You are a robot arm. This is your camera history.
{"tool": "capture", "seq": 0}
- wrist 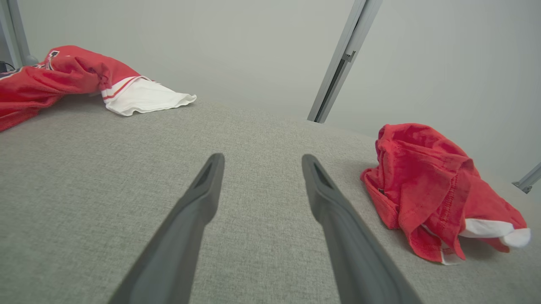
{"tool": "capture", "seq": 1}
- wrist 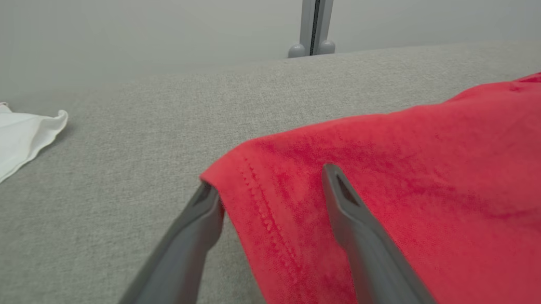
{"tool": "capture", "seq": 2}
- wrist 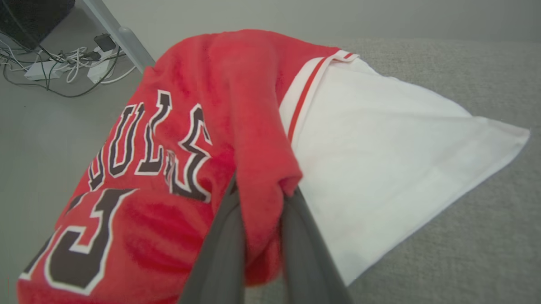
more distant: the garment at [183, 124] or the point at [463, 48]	The point at [463, 48].
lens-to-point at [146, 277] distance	9.2 centimetres.
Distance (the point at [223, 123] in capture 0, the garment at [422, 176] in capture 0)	27.7 centimetres.
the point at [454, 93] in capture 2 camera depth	14.9 centimetres.
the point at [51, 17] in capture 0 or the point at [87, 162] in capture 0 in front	The point at [87, 162] in capture 0.
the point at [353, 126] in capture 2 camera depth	14.3 centimetres.
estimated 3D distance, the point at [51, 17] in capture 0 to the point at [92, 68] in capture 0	63.5 centimetres.
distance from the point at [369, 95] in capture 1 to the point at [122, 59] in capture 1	50.5 centimetres.
